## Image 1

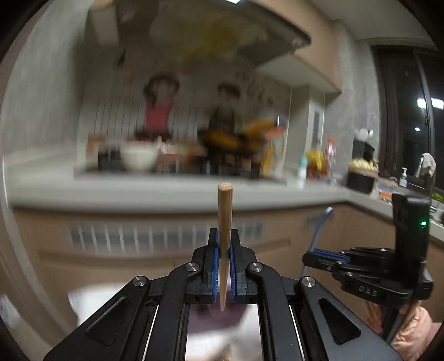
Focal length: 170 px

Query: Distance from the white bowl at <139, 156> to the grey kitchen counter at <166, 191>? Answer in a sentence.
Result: distance from the grey kitchen counter at <166, 191> to the white bowl at <139, 156> is roughly 128 mm
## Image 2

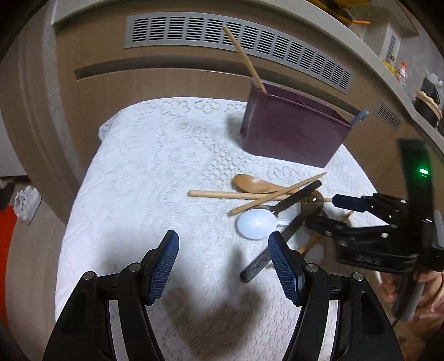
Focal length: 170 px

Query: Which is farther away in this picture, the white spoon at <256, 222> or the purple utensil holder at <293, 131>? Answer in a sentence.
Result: Of the white spoon at <256, 222> and the purple utensil holder at <293, 131>, the one with the larger depth is the purple utensil holder.
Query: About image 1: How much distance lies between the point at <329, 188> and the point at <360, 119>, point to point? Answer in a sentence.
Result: The distance of the point at <329, 188> from the point at <360, 119> is about 633 mm.
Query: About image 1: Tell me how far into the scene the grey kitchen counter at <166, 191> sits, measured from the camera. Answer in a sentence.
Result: The camera sees the grey kitchen counter at <166, 191> at a depth of 344 mm.
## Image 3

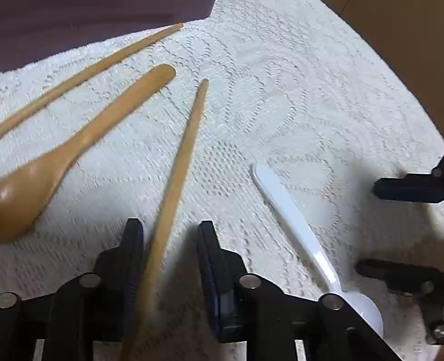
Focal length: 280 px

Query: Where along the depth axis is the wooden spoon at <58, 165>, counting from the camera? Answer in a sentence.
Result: The camera's distance to the wooden spoon at <58, 165> comes out to 115 mm.
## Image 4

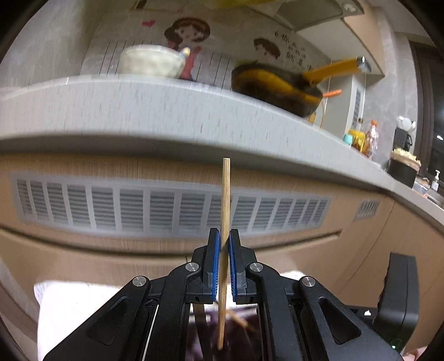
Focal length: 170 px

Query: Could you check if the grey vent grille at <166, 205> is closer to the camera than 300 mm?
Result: Yes
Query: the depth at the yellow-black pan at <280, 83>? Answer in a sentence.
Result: The range from the camera to the yellow-black pan at <280, 83> is 355 mm.
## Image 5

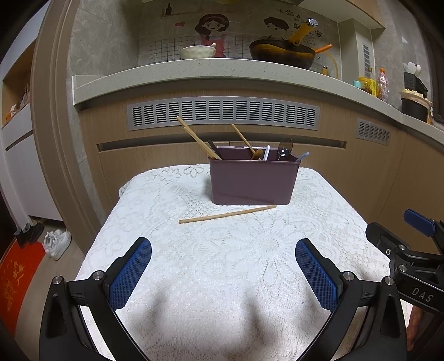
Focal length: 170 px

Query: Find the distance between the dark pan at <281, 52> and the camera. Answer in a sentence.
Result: The dark pan at <281, 52> lies at roughly 482 mm from the camera.
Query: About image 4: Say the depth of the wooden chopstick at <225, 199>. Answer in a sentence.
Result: The wooden chopstick at <225, 199> appears at a camera distance of 132 mm.
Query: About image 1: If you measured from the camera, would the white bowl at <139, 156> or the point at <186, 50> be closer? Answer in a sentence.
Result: Of the white bowl at <139, 156> and the point at <186, 50>, the shallower in depth is the white bowl at <139, 156>.
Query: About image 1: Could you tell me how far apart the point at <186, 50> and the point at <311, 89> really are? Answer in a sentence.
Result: The vector from the point at <186, 50> to the point at <311, 89> has a length of 880 mm.
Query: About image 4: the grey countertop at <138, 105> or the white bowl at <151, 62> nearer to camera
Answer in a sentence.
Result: Of the grey countertop at <138, 105> and the white bowl at <151, 62>, the one in front from the camera's view is the grey countertop.
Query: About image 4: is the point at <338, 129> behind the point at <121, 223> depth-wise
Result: Yes
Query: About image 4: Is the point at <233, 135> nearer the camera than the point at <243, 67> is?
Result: Yes
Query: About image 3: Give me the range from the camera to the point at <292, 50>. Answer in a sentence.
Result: The point at <292, 50> lies at roughly 215 mm from the camera.
